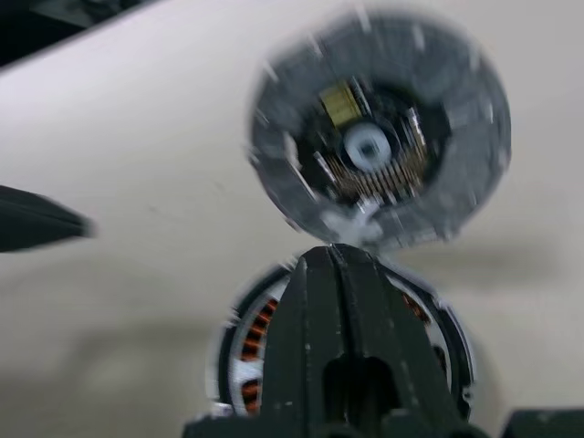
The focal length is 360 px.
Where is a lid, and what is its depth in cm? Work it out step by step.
Location: (380, 146)
Edges: (251, 135), (509, 128)
Size in the image = √((509 - 251)² + (135 - 128)²) = 258 px
Physical size ≈ 7.7 cm
Distance from the camera = focal length · physical size / size in the image = 360 · 7.7 / 258 = 10.7 cm
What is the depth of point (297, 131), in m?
0.112
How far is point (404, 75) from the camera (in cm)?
10.2
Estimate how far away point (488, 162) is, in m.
0.108
